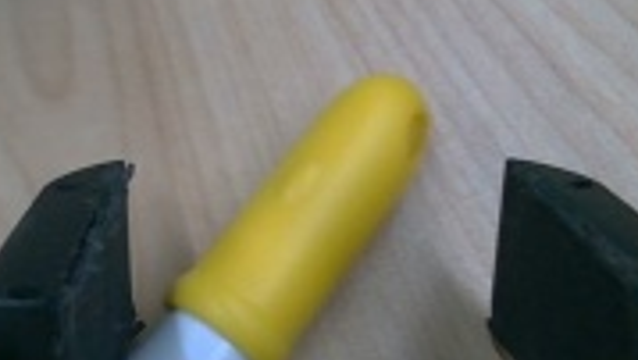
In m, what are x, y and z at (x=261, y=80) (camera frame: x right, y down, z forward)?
(-0.010, -0.016, 0.126)

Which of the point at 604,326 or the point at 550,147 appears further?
the point at 550,147

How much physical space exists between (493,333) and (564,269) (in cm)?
2.8

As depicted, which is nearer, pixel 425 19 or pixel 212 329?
pixel 212 329

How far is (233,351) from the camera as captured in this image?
9.2 cm

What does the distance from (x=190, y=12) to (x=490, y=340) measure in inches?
2.82

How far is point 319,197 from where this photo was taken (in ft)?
0.327

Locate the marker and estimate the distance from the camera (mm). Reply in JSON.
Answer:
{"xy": [304, 226], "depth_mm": 98}

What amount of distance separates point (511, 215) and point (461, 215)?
1.03 inches

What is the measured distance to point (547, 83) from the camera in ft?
0.431

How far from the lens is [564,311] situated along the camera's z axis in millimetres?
82

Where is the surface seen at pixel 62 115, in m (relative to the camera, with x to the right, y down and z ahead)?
(-0.041, -0.010, 0.119)

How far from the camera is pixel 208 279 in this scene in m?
0.093

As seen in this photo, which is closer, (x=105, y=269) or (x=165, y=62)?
(x=105, y=269)

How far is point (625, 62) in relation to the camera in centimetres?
13.5

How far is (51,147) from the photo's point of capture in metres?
0.117

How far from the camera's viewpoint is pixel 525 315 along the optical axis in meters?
0.090

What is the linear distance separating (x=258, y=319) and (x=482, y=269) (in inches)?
1.49
